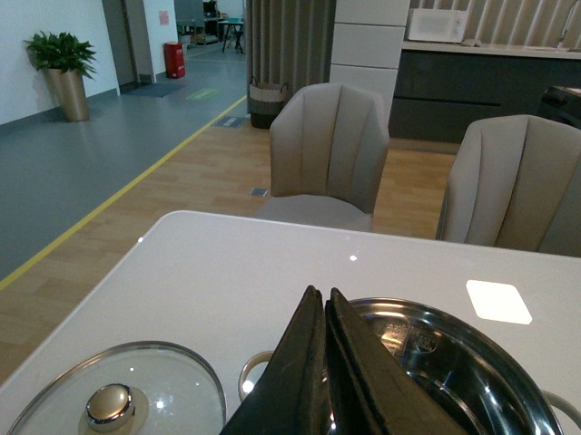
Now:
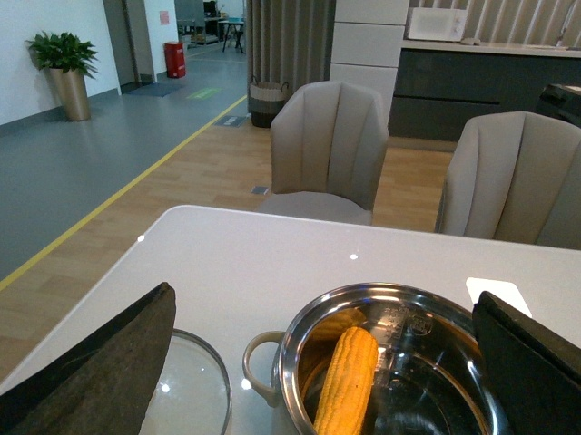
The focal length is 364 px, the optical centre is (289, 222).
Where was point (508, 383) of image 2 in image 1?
on the gripper
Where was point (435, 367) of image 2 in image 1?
[441, 387]
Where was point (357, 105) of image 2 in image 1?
[357, 107]
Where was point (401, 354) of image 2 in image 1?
[407, 372]
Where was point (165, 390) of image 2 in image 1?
[159, 406]
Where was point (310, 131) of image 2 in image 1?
[309, 134]
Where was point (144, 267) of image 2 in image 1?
[139, 276]
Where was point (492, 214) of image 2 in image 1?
[494, 219]
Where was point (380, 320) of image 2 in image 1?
[383, 336]
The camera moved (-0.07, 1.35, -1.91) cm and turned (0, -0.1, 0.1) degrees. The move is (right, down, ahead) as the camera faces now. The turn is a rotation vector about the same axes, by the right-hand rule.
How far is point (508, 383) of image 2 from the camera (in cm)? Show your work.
Match in image 1: it moves with the camera, so can't triangulate
Depth by eye ≈ 8.6 cm
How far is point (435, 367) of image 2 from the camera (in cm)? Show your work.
Match in image 1: (441, 387)
Lens distortion: small
Corrected for the turn = (441, 387) rotated by (0, 0.1, -0.1) degrees = (442, 387)
Parallax in y = 387 - 367 = 20 px
Pixels from centre = 387 - 222 = 165 px
Depth = (focal length * move down - pixels from centre * move ahead) / parallax = (364 * 1.35 - 165 * (-1.91)) / 20 = (491.4 - (-315.15)) / 20 = 806.55 / 20 = 40.3 cm
